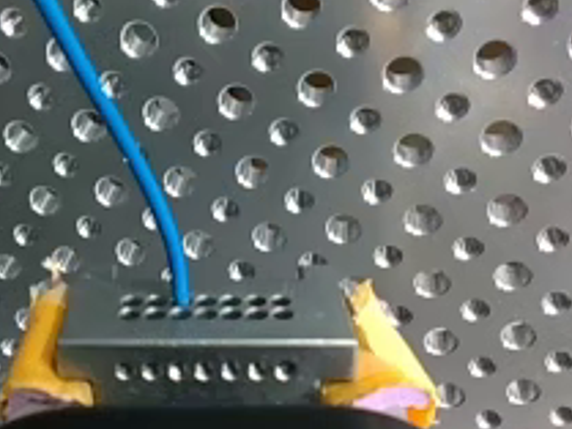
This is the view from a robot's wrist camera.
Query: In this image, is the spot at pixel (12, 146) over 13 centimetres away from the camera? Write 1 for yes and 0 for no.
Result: 1
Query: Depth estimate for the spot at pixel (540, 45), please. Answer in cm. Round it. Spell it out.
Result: nineteen centimetres
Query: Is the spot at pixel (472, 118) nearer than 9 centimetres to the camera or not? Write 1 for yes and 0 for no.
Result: 0
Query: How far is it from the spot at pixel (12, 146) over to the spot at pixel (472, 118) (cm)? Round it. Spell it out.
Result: twelve centimetres
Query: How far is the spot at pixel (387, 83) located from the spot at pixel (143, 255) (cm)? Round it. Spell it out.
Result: eight centimetres
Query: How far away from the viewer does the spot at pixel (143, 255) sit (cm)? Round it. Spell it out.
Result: twenty-three centimetres
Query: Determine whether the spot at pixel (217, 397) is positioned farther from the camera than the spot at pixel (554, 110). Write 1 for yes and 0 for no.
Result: 0
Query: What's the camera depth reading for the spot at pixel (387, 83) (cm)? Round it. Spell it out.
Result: twenty centimetres
